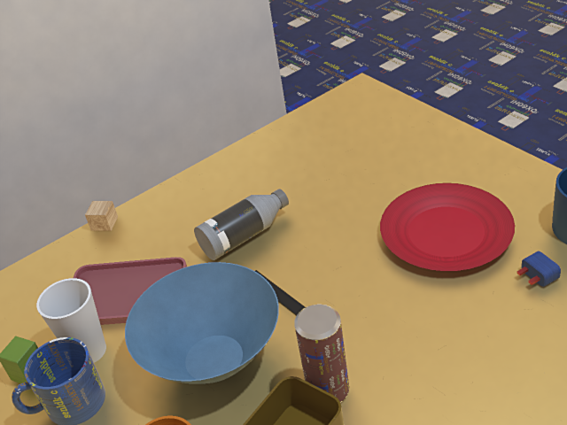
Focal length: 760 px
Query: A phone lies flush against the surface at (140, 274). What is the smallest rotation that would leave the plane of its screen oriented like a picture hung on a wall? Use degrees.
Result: 90°.
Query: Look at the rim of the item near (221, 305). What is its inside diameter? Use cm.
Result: 19.4cm.
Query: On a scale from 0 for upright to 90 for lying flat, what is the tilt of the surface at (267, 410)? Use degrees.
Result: 0°.
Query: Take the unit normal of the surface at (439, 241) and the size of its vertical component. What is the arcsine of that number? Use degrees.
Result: 90°.
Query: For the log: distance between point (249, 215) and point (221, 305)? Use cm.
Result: 17.0cm.
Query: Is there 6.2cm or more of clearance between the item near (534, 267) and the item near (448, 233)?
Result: No.
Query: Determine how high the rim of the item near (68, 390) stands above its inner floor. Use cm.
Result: 7.4cm.
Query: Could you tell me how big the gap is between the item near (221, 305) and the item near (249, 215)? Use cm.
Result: 9.1cm.
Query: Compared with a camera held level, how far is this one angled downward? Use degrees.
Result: 40°.
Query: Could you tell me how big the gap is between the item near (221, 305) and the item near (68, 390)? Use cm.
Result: 4.8cm.
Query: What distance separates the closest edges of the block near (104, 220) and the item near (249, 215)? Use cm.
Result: 16.4cm.
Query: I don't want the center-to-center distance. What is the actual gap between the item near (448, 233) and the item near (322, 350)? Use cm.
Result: 20.3cm.
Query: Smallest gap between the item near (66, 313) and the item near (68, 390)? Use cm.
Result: 1.0cm.
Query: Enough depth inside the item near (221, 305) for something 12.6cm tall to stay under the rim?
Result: No.
